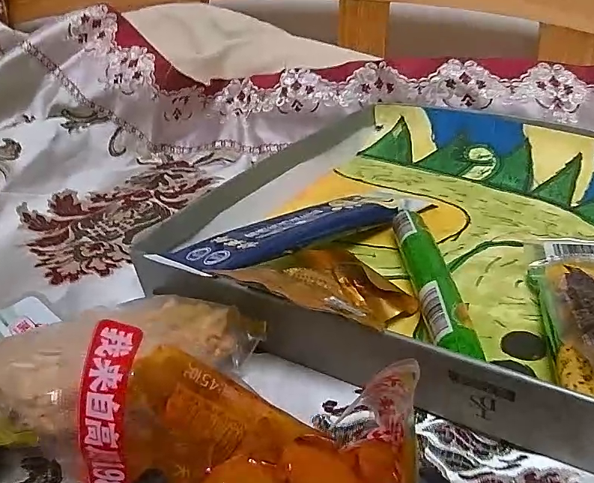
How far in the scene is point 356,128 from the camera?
0.417 meters

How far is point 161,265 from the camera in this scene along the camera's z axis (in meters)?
0.248

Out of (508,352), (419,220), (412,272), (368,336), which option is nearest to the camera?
(368,336)

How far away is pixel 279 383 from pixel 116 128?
33.9cm

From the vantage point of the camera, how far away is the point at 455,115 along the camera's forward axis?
39.4cm

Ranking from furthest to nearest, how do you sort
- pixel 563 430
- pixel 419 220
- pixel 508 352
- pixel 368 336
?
1. pixel 419 220
2. pixel 508 352
3. pixel 368 336
4. pixel 563 430

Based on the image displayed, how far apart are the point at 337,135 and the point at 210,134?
0.140 meters

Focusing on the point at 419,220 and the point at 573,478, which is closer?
the point at 573,478

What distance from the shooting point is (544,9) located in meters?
0.446

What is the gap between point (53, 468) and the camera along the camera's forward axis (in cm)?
17.7

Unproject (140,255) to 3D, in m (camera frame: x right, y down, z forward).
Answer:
(-0.073, 0.005, 0.256)

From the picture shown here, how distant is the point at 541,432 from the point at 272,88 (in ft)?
1.247

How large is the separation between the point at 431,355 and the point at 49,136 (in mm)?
382

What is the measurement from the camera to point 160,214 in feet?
1.163

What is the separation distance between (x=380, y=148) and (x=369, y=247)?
0.140 meters

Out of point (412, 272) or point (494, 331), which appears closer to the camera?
point (494, 331)

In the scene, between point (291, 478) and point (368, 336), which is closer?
point (291, 478)

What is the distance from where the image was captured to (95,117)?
0.468m

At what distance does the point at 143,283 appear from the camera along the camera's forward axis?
0.866 feet

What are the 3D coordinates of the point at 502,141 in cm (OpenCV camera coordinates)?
(14.1, -7.4, 37.1)

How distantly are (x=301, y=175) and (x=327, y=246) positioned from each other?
96mm

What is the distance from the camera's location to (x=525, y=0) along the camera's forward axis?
1.474 ft

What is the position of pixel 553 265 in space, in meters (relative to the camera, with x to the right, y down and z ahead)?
(0.120, 0.007, 0.244)
